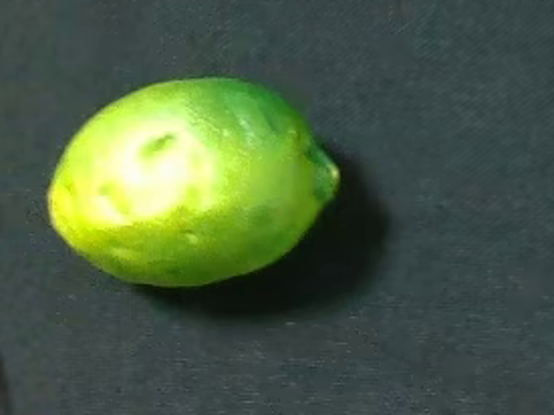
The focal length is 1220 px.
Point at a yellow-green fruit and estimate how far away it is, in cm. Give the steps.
Pixel: (192, 184)
Opposite edges: (104, 270), (278, 97)
Apparent span = √((278 − 104)² + (270 − 97)²) = 245 px
Real span ≈ 7.4 cm
Distance from the camera = focal length × real span ÷ apparent span = 1220 × 7.4 ÷ 245 = 36.8 cm
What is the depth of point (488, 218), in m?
0.416
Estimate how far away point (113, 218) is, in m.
0.362
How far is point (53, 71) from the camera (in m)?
0.434
